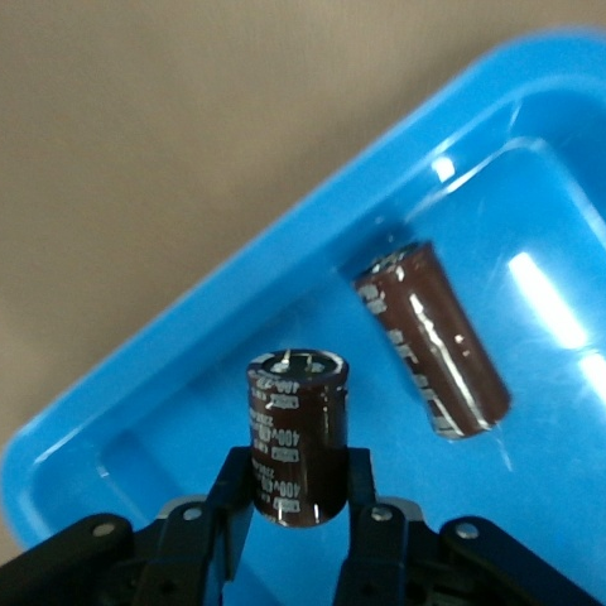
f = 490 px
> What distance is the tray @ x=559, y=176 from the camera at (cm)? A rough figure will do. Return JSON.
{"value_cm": 16}
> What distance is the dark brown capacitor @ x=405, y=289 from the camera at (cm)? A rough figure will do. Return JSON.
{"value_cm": 15}
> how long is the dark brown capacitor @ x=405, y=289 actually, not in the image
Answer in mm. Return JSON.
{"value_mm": 64}
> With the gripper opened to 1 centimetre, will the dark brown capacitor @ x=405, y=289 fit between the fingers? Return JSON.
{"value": false}
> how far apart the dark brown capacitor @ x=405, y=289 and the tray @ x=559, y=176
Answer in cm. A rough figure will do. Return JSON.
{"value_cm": 7}
